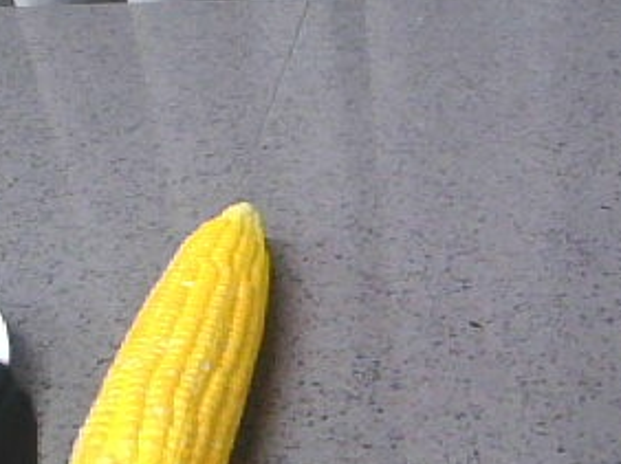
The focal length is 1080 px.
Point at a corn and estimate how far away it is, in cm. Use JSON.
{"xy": [179, 381], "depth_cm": 36.8}
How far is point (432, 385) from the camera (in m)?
0.423
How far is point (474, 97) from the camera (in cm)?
62.6
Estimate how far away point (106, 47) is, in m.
0.732
